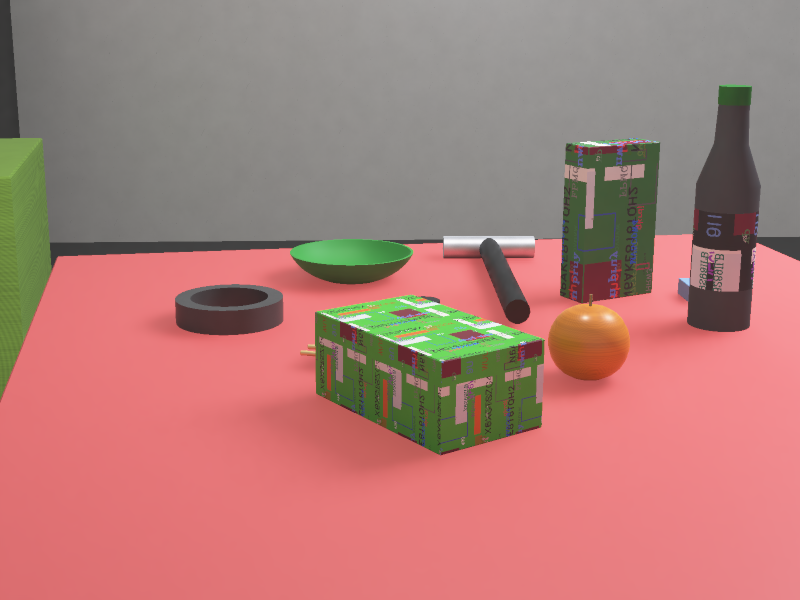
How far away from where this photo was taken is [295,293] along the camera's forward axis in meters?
1.296

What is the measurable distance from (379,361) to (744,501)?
27.7 centimetres

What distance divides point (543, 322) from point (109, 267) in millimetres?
535

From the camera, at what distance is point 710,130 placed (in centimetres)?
462.5

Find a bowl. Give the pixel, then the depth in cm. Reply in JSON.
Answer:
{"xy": [351, 256], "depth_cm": 141.6}

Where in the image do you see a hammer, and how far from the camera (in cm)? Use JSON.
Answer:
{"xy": [497, 266], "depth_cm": 131.7}

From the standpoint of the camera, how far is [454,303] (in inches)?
49.53

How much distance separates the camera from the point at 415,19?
14.619 ft

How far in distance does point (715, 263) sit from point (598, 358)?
229 millimetres

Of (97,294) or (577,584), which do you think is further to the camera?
(97,294)

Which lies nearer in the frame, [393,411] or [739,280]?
[393,411]

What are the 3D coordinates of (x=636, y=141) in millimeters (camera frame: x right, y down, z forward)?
(248, -166, 1265)

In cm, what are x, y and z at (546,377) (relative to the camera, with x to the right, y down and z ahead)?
(12.4, 6.6, 102.0)

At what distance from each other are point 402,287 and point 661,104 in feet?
11.447

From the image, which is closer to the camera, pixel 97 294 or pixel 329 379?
pixel 329 379

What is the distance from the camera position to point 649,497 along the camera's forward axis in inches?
30.72

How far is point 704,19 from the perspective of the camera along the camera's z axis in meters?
4.518

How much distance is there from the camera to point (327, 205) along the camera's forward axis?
15.126 ft

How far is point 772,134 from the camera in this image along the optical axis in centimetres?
464.3
